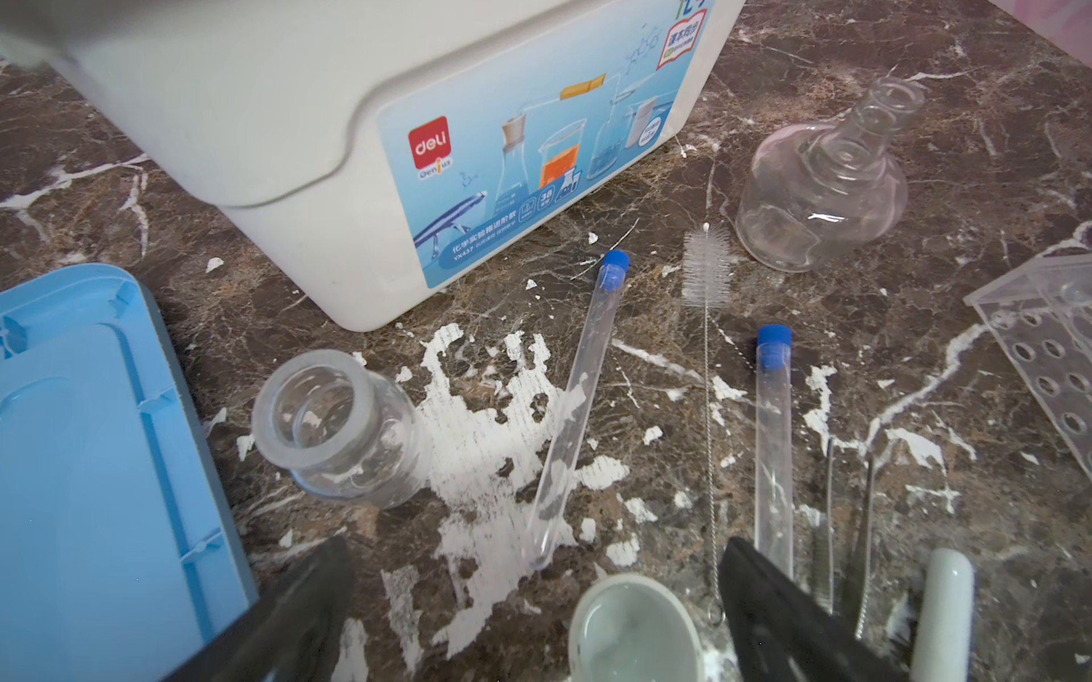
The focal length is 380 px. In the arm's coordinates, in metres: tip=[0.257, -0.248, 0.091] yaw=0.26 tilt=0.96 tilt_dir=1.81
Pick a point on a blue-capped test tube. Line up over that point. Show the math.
Blue-capped test tube: at (574, 403)
Where the gripper would land: (520, 560)
Error right in the image ≈ 0.026 m
Error up in the image ≈ 0.064 m
Image right, in the arm's axes = (cos(yaw), sin(yaw)) = (cos(0.26), sin(0.26)) = (0.966, 0.257)
Image up, in the arm's axes = (-sin(yaw), cos(yaw)) = (-0.257, 0.966)
Move = error right × image right + error up × image up = 0.026 × (0.966, 0.257) + 0.064 × (-0.257, 0.966) = (0.009, 0.069) m
Target = tip + move = (0.257, -0.248) + (0.009, 0.069) = (0.266, -0.179) m
Distance to move = √(0.009² + 0.069²) = 0.070 m
Lined up to begin with (within 0.02 m)? 0.070 ≥ 0.02, so no
